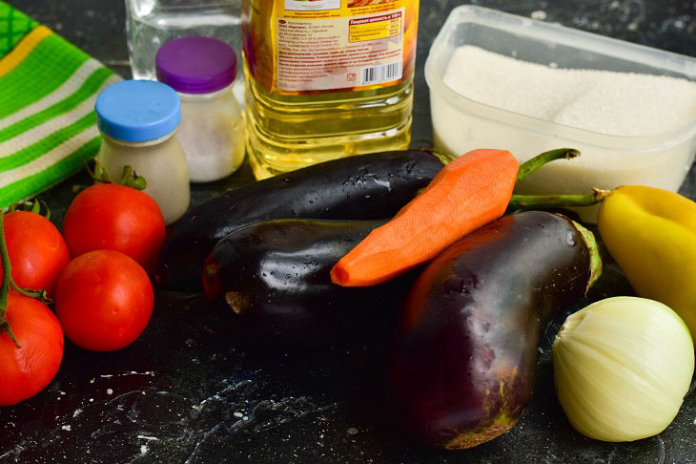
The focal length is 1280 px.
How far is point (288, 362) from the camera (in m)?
0.63
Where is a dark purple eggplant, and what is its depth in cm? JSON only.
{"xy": [295, 201], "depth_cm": 65.8}
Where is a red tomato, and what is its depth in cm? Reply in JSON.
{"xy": [114, 222], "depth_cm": 64.4}
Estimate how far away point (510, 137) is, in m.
0.71
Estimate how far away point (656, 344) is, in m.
0.58
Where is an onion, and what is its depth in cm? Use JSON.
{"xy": [622, 368], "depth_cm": 57.9}
